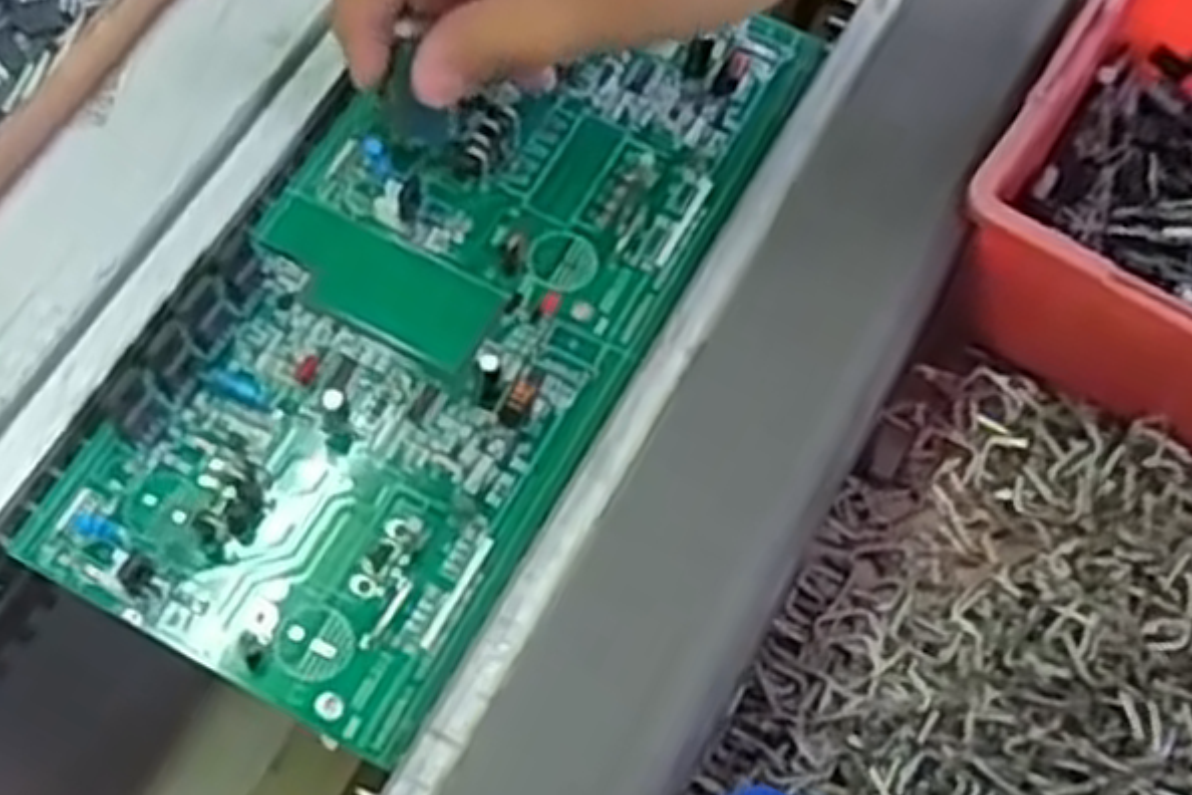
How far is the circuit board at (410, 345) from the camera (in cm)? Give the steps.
Opposite edges: (768, 18), (321, 740)
Physical span: about 19.8 cm
Span in the image = sqrt((768 - 321)^2 + (740 - 18)^2) = 849 px
Focal length: about 1440 px
Depth = focal length * physical span / span in the image = 1440 * 19.8 / 849 = 33.6 cm
